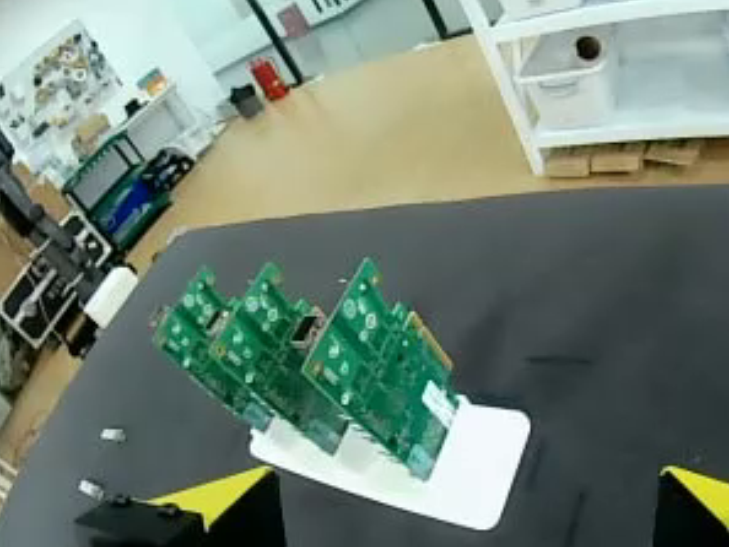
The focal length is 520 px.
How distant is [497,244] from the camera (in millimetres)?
437

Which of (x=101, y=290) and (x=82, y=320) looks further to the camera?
(x=82, y=320)

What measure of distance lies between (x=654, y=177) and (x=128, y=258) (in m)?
3.47

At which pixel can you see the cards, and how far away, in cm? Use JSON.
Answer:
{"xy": [312, 361], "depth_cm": 22.2}

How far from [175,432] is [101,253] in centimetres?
332.9

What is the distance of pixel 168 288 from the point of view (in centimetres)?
76.8

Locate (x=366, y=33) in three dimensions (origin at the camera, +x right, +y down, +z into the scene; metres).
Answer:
(-0.058, -1.877, 3.775)

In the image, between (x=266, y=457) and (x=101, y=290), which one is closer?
(x=266, y=457)

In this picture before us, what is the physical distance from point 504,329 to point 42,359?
3798 millimetres

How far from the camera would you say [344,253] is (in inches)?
21.81

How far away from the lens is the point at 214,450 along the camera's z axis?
44.7 cm

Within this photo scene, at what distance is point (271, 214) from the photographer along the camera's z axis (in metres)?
2.69

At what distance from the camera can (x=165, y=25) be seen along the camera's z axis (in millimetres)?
4571

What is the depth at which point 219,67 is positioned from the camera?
495.7 cm

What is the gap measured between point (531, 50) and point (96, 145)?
12.487 ft

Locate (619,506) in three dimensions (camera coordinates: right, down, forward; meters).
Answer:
(0.130, 0.126, 0.231)

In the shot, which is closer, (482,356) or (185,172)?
(482,356)

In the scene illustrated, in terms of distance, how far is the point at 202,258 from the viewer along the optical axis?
0.76 m
